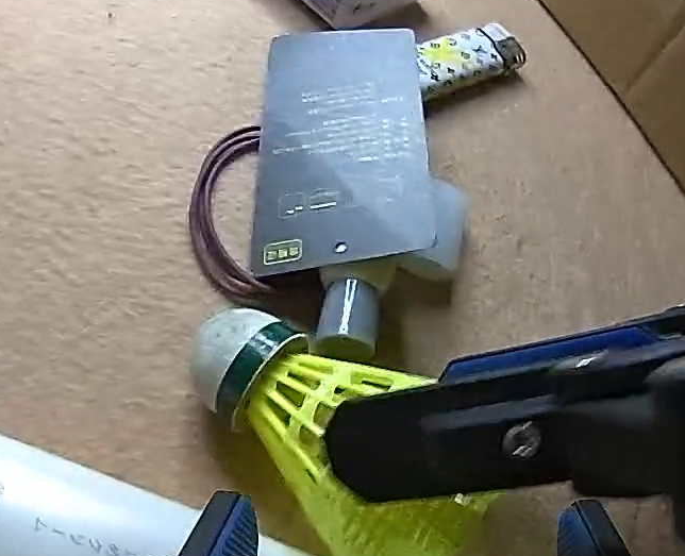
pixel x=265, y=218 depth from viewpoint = 17.0 centimetres
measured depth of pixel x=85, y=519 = 10.5 centimetres
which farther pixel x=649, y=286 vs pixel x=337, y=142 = pixel x=649, y=286
